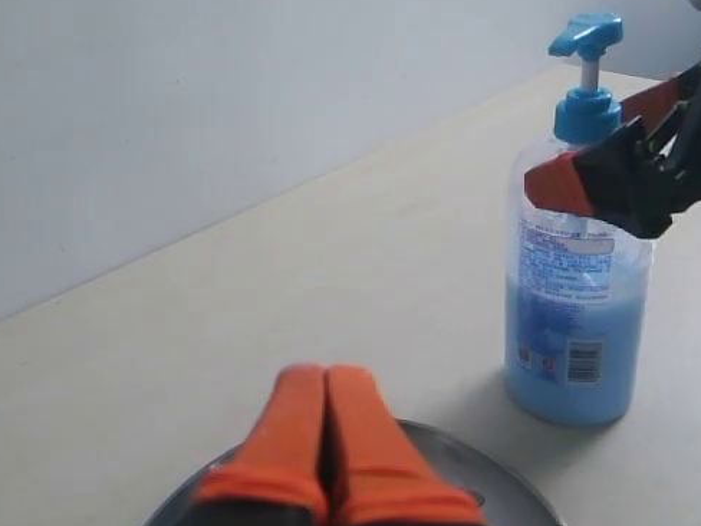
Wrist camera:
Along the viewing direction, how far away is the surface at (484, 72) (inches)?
37.8 inches.

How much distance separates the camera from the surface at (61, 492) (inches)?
18.7 inches.

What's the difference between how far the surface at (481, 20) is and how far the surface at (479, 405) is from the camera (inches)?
16.4 inches.

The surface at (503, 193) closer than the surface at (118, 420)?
No.

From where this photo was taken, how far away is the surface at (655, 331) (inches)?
21.6 inches.

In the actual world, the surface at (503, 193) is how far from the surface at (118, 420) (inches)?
17.6 inches.

